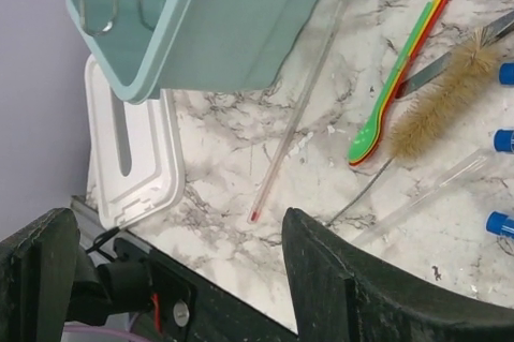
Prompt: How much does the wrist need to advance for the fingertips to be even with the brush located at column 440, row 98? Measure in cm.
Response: 12.9 cm

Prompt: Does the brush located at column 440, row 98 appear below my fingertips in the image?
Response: no

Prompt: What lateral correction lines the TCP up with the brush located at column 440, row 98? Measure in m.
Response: 0.156 m right

